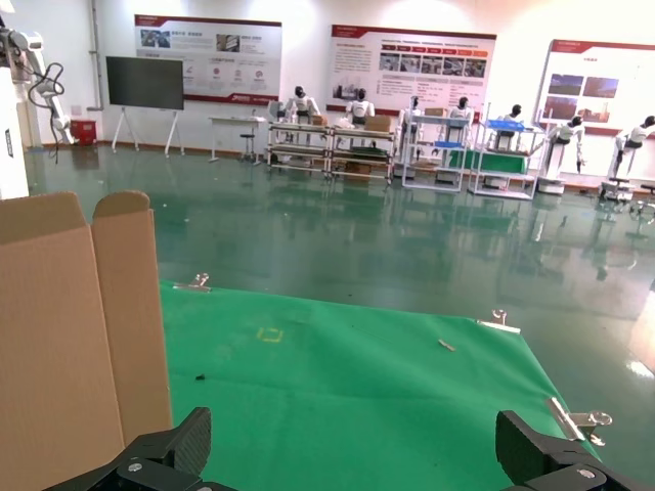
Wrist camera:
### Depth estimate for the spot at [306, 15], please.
around 575.7 centimeters

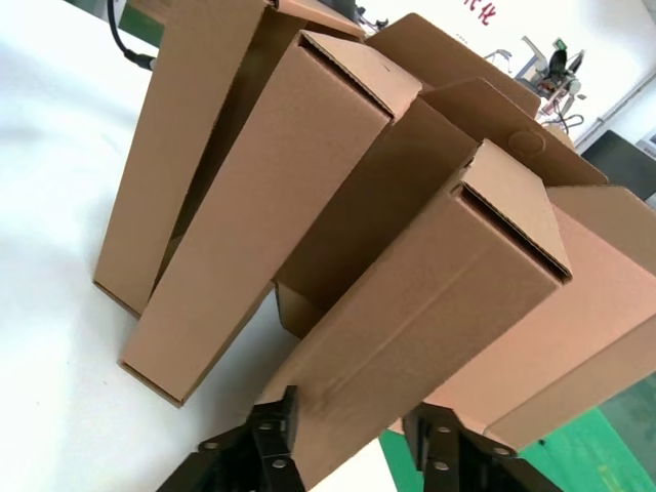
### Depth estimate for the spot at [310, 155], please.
around 17.6 centimeters

